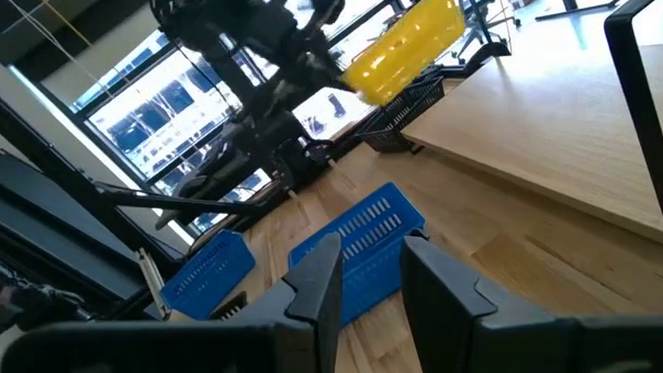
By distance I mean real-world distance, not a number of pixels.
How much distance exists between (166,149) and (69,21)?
1274mm

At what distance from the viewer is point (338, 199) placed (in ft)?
2.002

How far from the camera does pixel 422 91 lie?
68.7cm

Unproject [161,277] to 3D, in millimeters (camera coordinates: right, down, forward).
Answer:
(-360, 193, 763)

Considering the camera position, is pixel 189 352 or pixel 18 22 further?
pixel 18 22

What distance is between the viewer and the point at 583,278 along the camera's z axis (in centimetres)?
25.5

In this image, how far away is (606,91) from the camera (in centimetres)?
33.2

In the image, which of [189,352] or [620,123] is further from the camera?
[620,123]

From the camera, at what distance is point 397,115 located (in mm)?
704

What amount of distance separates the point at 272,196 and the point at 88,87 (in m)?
3.258

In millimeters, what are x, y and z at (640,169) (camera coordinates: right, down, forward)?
(214, -12, 240)

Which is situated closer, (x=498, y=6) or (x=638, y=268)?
(x=638, y=268)

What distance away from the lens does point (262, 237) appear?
2.257 feet

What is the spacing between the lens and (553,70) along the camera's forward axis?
423 millimetres

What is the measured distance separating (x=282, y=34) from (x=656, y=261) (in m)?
0.430

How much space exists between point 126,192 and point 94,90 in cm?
310.3

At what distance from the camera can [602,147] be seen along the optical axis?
0.918 ft

